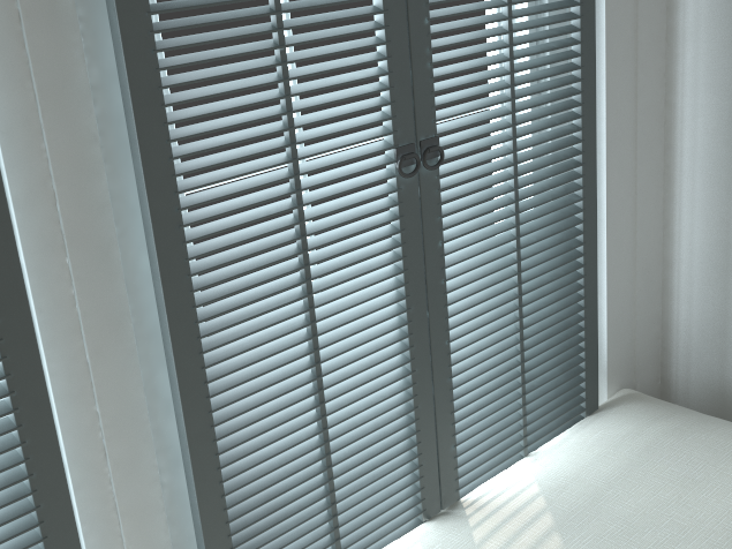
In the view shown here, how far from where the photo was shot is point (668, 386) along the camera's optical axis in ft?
6.76

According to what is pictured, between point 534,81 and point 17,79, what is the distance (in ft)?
2.64

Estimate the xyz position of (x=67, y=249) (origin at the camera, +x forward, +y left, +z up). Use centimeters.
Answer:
(116, 34, 3)

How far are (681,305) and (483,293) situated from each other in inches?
22.2

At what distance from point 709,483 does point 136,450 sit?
0.87 metres

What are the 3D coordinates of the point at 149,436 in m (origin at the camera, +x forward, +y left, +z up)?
(1.28, 0.27, -0.20)

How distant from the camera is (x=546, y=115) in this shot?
1.62 m

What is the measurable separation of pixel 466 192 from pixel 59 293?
63 centimetres

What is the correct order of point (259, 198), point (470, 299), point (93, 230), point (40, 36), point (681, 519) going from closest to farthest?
point (40, 36) → point (93, 230) → point (259, 198) → point (681, 519) → point (470, 299)

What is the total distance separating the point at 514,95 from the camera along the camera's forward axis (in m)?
1.56

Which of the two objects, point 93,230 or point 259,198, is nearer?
point 93,230

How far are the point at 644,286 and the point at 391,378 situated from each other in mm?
697

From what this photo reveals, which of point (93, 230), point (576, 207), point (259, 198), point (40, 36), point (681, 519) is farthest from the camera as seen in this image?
point (576, 207)

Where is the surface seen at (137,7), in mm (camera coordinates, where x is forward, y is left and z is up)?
(1099, 243, 285)

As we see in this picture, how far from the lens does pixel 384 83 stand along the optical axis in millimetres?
1379

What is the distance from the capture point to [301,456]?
1.39 m

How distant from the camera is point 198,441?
1265mm

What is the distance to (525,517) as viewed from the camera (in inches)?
60.3

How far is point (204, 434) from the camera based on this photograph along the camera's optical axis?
1.27 meters

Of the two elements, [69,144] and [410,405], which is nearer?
[69,144]

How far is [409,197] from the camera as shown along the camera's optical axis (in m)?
1.44

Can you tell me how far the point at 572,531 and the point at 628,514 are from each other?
9cm

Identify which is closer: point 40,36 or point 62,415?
point 40,36
